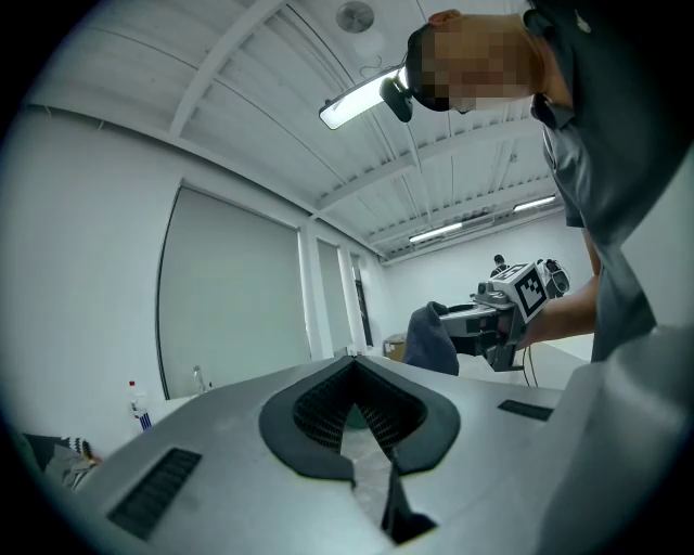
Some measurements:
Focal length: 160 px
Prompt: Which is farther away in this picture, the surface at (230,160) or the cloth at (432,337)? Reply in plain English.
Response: Seen from the camera, of the surface at (230,160) and the cloth at (432,337) the further one is the surface at (230,160).

